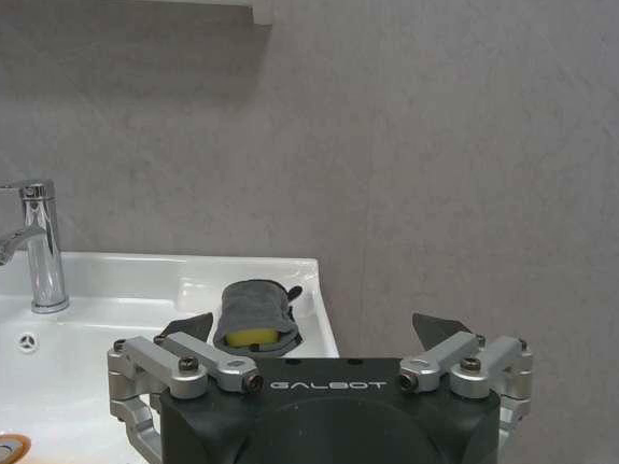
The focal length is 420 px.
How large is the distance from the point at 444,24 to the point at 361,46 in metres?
0.136

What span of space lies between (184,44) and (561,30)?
23.58 inches

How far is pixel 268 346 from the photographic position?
0.509 meters

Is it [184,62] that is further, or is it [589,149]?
[589,149]

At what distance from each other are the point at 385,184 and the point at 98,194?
1.535ft

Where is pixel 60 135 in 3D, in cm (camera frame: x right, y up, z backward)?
(-39.0, 15.2, -63.4)

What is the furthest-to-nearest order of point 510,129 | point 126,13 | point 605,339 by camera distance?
1. point 605,339
2. point 510,129
3. point 126,13

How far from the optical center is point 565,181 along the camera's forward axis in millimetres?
728

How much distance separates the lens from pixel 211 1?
0.536 m

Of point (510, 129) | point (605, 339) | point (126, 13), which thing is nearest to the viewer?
point (126, 13)

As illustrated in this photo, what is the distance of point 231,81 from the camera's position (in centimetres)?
64.5

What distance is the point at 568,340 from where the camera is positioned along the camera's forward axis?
786 millimetres

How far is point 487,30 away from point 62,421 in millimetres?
845

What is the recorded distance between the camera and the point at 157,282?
0.661 m

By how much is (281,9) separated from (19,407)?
0.681 metres

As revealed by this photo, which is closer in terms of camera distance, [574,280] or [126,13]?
[126,13]

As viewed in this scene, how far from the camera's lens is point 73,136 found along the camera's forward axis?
2.089 ft

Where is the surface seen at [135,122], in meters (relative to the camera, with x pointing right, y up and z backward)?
(-0.274, 0.172, -0.642)

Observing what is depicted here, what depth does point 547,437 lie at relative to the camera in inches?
32.28

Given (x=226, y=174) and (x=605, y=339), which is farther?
(x=605, y=339)

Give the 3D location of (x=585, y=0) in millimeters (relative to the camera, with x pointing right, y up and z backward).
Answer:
(438, 369, -672)

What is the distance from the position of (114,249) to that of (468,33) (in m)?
0.669

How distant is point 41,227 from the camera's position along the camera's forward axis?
0.571m
